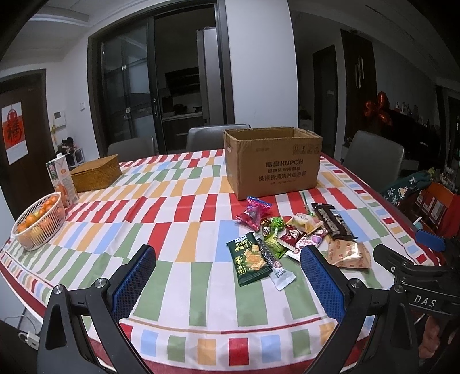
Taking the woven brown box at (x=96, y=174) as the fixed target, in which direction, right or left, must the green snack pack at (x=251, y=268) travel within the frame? Left.
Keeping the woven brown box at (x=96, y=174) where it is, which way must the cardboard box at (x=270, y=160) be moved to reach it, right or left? Left.
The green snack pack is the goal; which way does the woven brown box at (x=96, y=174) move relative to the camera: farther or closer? Closer.
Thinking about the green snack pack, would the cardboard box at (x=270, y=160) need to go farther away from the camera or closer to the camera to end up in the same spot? Closer.
